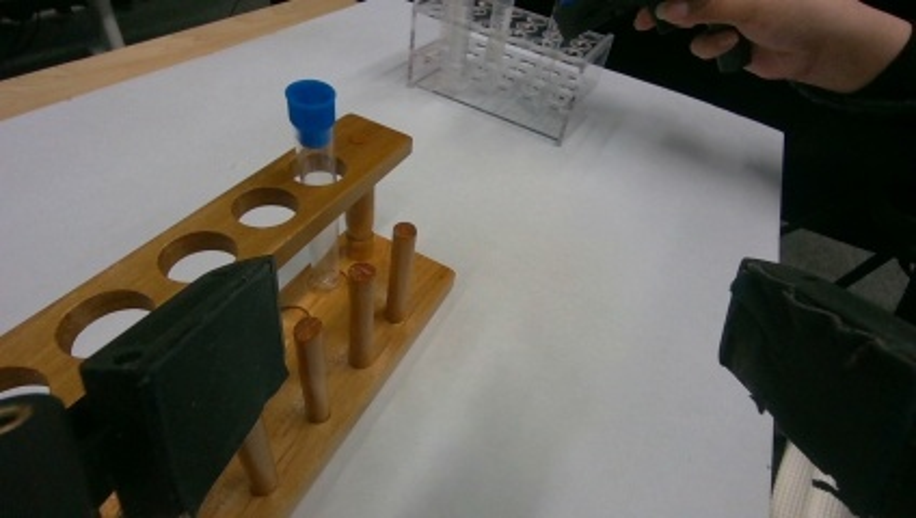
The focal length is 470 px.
The longest visible dimension of the blue cap is 2 centimetres.
Judging by eye, the blue cap is 16 centimetres from the camera.
